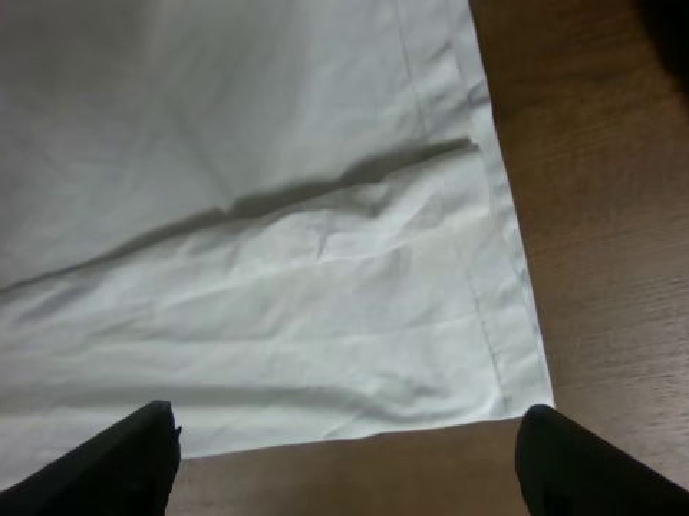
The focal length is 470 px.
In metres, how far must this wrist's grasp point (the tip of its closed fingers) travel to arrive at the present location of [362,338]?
0.178

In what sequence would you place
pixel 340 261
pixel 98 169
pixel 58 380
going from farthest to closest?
pixel 58 380, pixel 98 169, pixel 340 261

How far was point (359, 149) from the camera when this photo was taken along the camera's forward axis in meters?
0.256

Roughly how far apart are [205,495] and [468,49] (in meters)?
0.325

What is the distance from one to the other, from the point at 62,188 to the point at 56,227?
0.027m

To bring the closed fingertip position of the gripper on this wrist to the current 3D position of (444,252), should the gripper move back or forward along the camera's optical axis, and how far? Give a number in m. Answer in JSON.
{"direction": "forward", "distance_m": 0.159}

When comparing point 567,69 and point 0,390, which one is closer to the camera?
point 567,69

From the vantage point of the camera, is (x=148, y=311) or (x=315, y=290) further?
(x=148, y=311)

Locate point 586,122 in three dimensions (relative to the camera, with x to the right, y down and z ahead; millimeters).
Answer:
(119, -67, 227)

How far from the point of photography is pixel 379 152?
0.832 feet

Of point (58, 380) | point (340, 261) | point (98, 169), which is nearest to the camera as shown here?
point (340, 261)

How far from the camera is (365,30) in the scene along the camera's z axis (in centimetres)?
24.5

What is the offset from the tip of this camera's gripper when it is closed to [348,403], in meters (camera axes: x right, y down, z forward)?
(0.002, 0.052, 0.181)

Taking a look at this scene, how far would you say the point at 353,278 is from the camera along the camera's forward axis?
10.58 inches

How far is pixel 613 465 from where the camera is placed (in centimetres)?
6.6

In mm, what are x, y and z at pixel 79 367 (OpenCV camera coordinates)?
(-187, 78, 328)

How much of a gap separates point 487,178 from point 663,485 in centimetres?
19.7

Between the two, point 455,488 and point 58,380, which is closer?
point 455,488

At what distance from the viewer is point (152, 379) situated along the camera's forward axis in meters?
0.313

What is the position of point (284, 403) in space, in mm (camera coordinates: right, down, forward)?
(-36, 89, 286)

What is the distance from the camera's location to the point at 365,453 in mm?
286

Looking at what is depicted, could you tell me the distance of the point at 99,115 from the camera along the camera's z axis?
0.958ft

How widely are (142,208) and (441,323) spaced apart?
0.197 m

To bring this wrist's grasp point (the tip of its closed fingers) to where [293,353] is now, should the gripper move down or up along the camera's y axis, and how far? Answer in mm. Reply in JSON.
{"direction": "down", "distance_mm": 23}

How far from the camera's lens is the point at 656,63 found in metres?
0.216

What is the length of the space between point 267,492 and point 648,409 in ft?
0.766

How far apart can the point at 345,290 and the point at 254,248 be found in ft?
0.197
